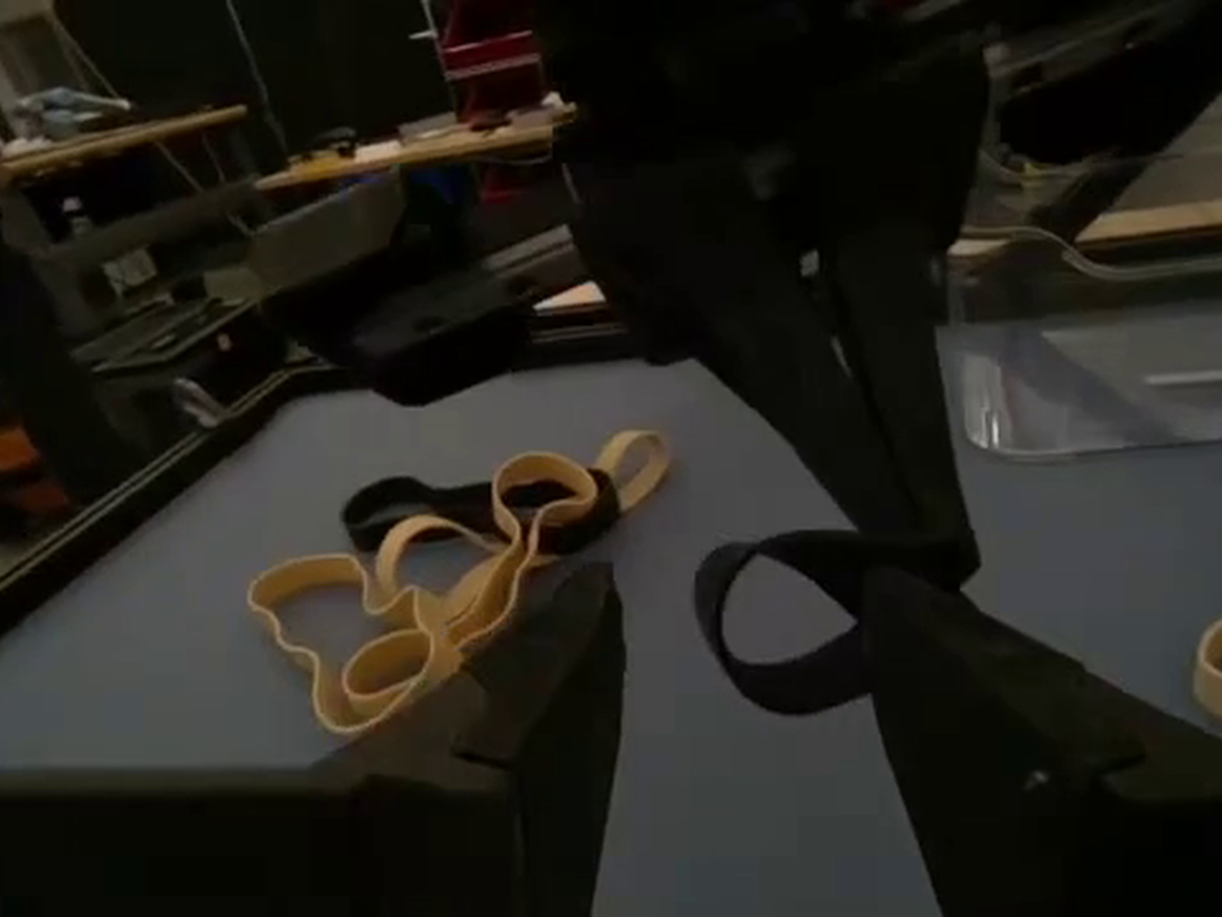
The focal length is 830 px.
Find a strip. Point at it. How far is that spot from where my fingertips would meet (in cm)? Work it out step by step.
Where the fingertips would meet: pixel (757, 609), depth: about 11.0 cm
Strip: pixel (451, 622), depth: about 30.8 cm
Ahead = object depth - fingertip depth = 30.8 - 11.0 = 19.8 cm
Right of the fingertips: about -9.6 cm
Down from the fingertips: about 4.0 cm
Total distance = sqrt(ahead^2 + right^2 + down^2) = sqrt(19.8^2 + (-9.6)^2 + 4.0^2) = 22.4 cm
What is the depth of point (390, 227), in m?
0.134
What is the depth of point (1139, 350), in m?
0.424
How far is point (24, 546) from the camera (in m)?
2.378
